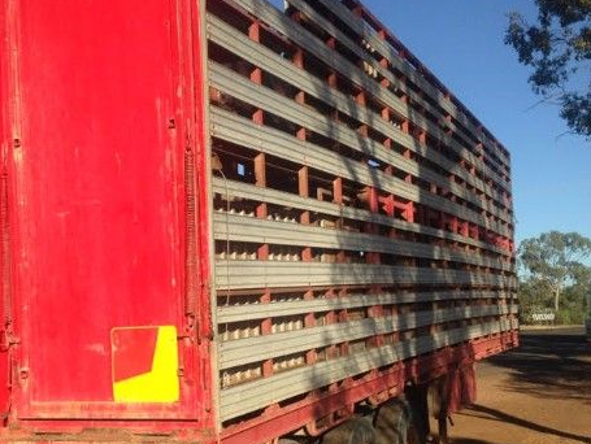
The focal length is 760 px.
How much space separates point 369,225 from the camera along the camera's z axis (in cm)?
629

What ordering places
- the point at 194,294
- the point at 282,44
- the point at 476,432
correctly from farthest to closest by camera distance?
the point at 476,432
the point at 282,44
the point at 194,294

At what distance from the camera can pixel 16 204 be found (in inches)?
157

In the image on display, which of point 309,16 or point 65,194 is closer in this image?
point 65,194

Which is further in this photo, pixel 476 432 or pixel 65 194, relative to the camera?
pixel 476 432

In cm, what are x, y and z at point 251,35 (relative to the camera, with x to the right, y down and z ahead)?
(-26, -108, 447)

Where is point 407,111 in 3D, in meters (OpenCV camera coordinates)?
(1.09, -1.09, 7.59)

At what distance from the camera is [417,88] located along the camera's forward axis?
8235 millimetres

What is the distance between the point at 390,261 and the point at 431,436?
17.2ft

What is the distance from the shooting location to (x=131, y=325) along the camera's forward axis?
373 cm

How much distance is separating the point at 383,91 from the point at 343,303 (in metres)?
2.32

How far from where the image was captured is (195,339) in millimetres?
3582

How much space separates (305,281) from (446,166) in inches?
188

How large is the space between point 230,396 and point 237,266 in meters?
0.66

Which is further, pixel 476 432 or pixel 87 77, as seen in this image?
pixel 476 432

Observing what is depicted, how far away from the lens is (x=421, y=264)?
26.5 ft

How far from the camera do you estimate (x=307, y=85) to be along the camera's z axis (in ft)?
17.0

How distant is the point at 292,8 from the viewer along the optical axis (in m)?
5.18

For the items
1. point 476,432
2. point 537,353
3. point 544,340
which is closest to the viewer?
point 476,432

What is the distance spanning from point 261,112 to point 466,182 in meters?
6.44

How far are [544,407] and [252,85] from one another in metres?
12.7

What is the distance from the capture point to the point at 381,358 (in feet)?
20.8

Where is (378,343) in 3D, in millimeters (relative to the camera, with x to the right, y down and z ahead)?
(691, 1015, 6353)
